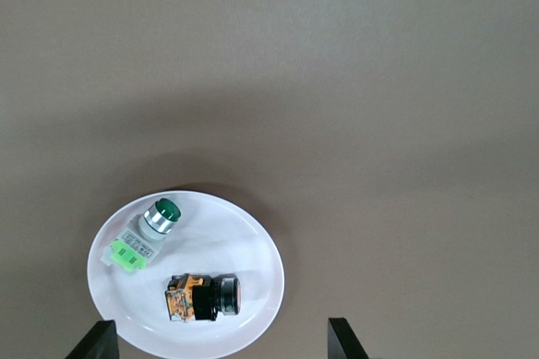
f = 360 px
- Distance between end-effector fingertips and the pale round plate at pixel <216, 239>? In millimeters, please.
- About 176 millimeters straight-line.
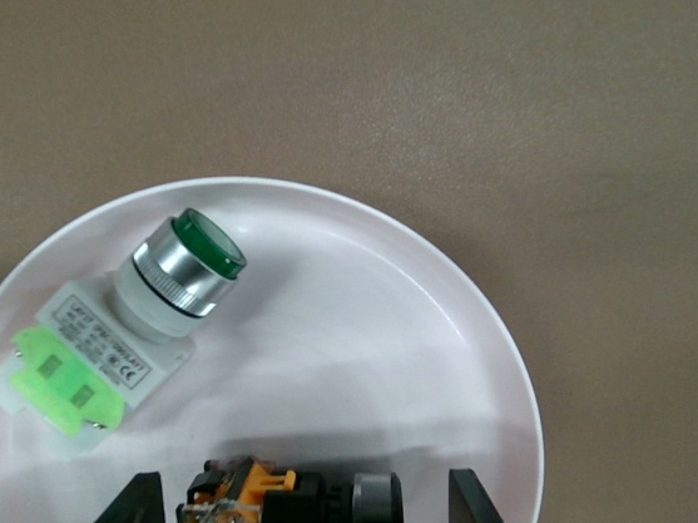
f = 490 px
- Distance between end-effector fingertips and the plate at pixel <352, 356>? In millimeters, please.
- About 45 millimeters straight-line.
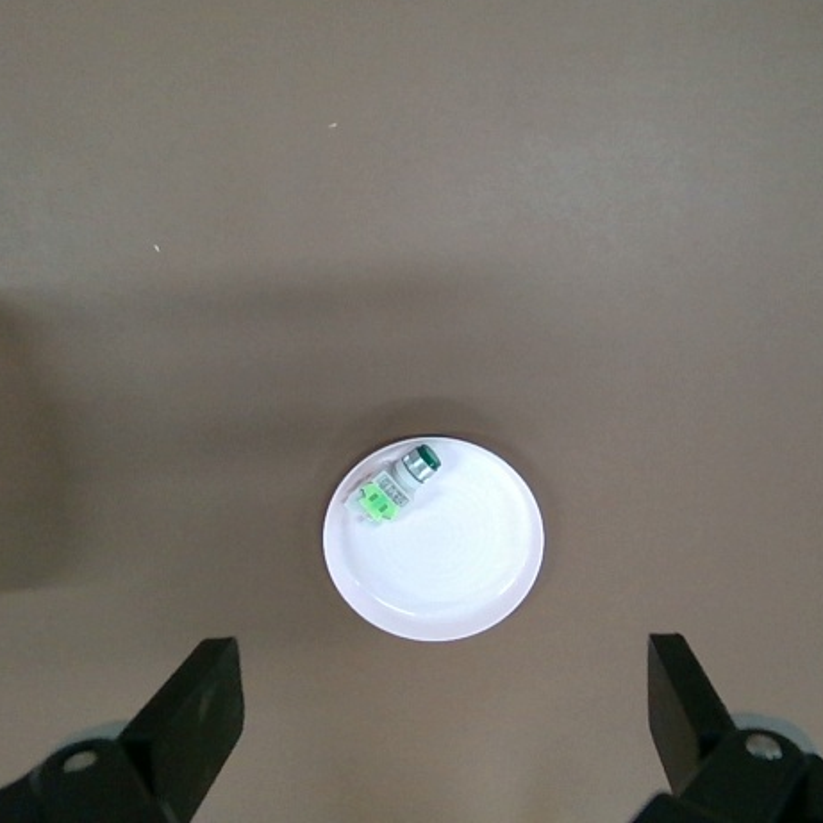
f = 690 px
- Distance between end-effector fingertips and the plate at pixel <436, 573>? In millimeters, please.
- About 449 millimeters straight-line.
